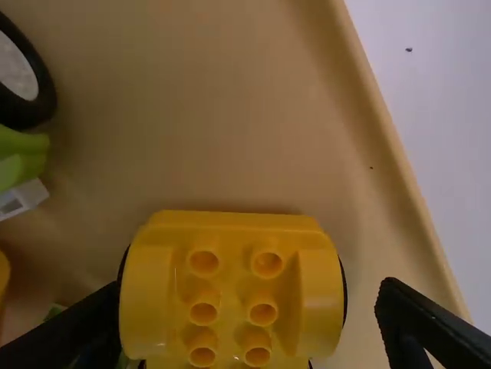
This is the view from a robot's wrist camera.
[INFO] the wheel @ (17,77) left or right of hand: Left
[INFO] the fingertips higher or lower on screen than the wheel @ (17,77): Lower
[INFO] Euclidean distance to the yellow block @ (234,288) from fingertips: 1.6 cm
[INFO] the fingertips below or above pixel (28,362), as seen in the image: Above
